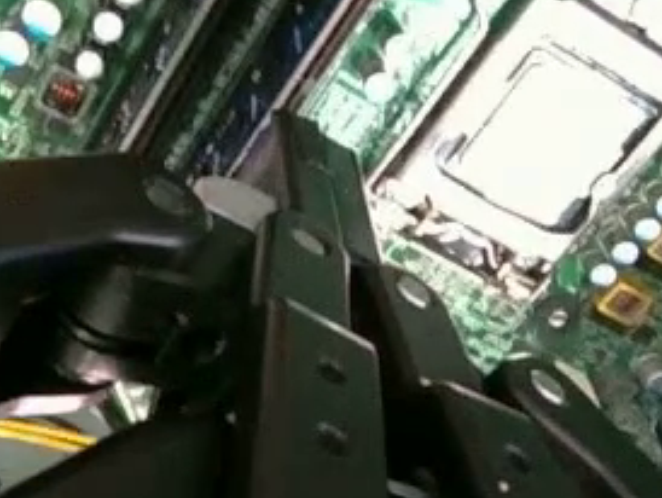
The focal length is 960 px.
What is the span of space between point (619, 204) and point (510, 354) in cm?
5.0

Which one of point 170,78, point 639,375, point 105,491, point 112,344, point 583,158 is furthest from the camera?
point 639,375

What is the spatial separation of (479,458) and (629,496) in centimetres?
2.6

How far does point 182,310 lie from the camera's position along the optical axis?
0.372 feet

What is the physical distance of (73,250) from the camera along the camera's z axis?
101 mm

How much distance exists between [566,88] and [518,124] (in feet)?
0.040

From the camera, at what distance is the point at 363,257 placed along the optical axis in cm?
13.3

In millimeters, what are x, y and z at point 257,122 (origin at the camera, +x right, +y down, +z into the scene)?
(-15, -25, 191)

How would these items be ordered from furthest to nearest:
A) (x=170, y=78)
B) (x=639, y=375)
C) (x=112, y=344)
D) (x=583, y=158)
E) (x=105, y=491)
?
(x=639, y=375)
(x=583, y=158)
(x=170, y=78)
(x=112, y=344)
(x=105, y=491)

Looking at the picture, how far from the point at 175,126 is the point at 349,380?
11.9cm

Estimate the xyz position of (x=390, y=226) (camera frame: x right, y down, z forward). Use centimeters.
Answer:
(1.3, -0.5, 22.7)

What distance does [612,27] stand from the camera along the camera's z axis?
203 mm

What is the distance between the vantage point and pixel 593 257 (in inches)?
9.27

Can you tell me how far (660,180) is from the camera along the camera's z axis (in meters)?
0.225

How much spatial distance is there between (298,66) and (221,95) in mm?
21

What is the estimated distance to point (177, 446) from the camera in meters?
0.087

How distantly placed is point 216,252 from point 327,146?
48 mm

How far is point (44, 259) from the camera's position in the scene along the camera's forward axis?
0.099 m

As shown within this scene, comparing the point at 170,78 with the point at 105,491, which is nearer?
the point at 105,491

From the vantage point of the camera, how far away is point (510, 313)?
0.245 meters

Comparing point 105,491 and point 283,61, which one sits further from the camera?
point 283,61

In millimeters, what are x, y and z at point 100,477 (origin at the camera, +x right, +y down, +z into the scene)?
(-19, 19, 79)
